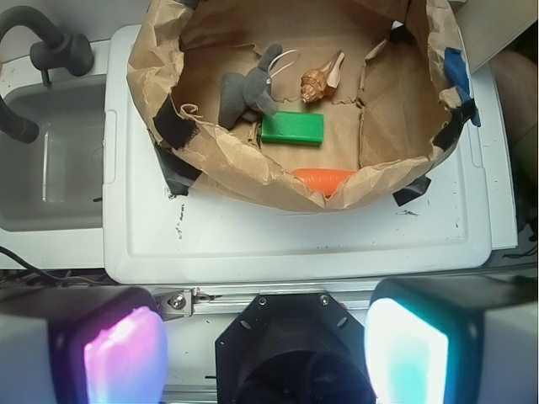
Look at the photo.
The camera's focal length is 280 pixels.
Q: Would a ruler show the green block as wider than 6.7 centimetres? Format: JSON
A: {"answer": false}
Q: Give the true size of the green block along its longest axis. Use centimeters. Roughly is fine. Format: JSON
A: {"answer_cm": 6}
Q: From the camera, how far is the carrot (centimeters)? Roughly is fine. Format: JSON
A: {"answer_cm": 27}
